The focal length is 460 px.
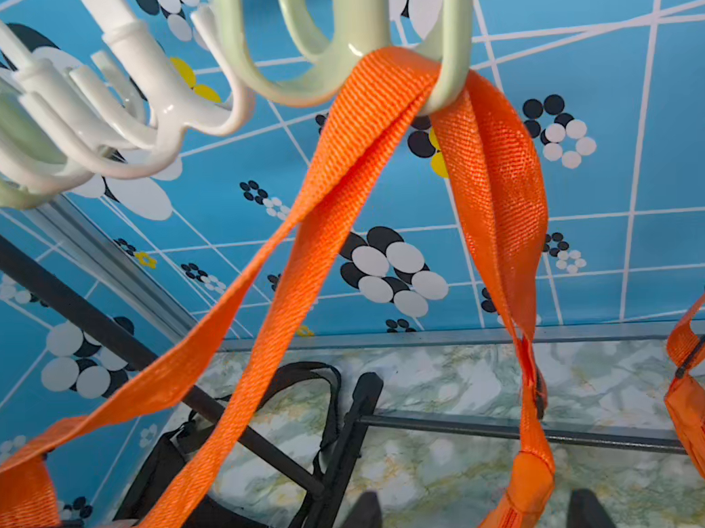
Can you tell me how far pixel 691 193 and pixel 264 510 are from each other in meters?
0.617

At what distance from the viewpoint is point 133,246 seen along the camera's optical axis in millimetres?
840

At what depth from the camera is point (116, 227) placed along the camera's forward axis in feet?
2.679

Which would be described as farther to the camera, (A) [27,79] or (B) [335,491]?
(B) [335,491]

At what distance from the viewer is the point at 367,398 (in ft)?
2.133

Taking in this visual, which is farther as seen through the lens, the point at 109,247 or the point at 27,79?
the point at 109,247

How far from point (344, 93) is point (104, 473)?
884 mm

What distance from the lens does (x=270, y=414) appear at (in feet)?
2.394

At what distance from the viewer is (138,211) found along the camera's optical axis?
76.7 centimetres

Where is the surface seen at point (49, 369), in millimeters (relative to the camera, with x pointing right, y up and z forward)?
(-427, -144, 800)

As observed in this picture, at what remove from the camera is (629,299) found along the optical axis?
0.530m

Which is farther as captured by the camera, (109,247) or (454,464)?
(109,247)

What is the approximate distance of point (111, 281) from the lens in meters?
0.853

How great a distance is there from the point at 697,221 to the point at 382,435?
45.3cm

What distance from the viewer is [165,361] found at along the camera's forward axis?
7.43 inches

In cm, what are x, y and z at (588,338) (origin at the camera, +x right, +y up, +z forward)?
(31.0, -9.1, 54.4)

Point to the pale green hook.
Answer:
(356, 36)

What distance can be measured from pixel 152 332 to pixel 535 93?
2.513ft
